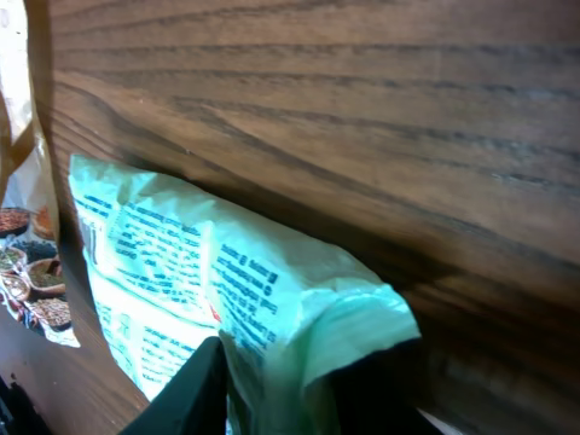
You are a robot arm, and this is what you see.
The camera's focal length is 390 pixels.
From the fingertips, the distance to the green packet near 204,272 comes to 0.030 metres.
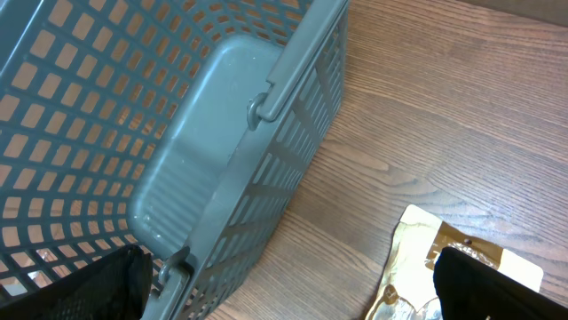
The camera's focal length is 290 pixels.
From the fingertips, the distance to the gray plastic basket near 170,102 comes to 0.408 metres.
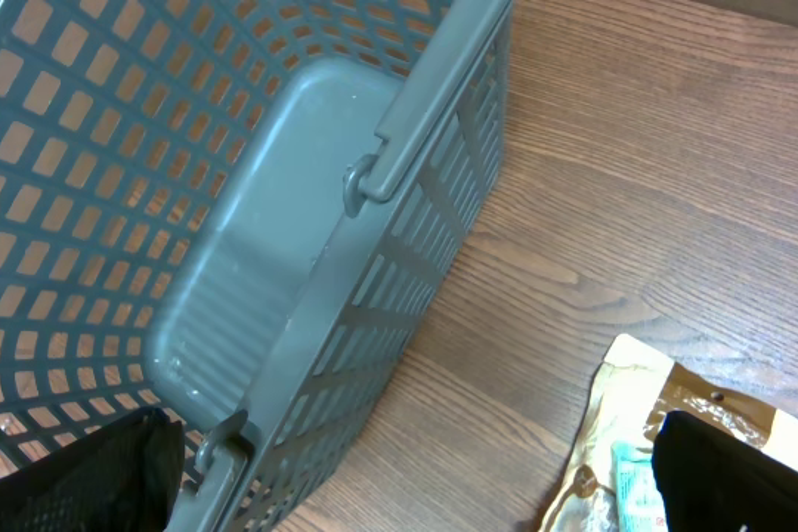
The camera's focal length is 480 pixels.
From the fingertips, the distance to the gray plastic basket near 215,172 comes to 0.407 metres.
